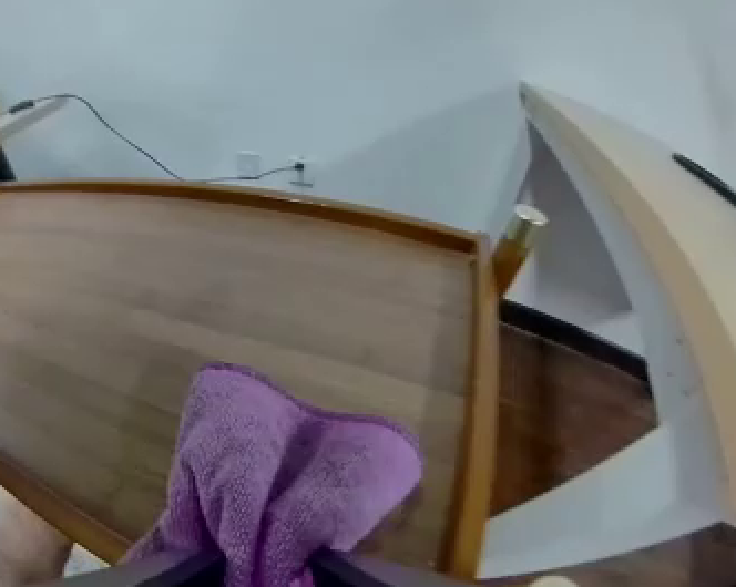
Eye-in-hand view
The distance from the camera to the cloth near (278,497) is 8.7 cm.
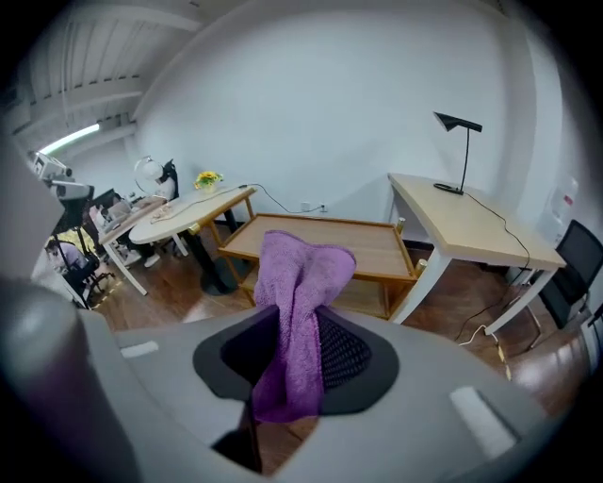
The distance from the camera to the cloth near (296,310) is 9.7 cm.
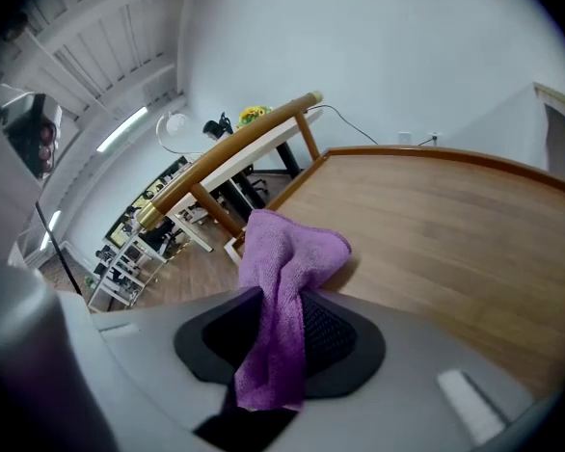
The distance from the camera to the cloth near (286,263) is 11.0 cm.
